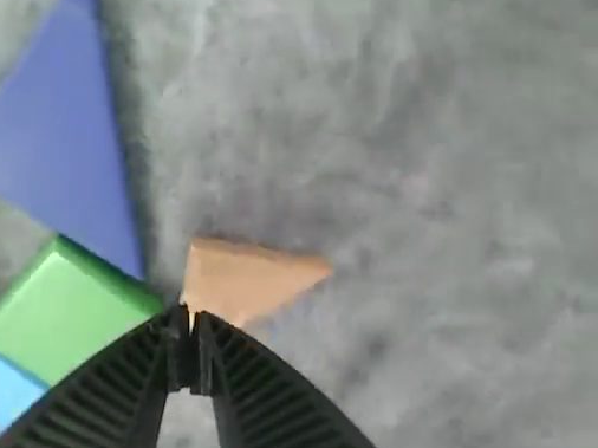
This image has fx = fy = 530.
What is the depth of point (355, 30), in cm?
11.2
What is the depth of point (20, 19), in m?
0.112
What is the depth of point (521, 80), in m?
0.115
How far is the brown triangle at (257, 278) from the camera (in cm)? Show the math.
Physical size ≈ 1.8 cm
Edges: (249, 321), (263, 247)
Size in the image = √((263 - 249)² + (321 - 247)²) = 75 px
Distance = focal length · physical size / size in the image = 530 · 1.8 / 75 = 12.7 cm
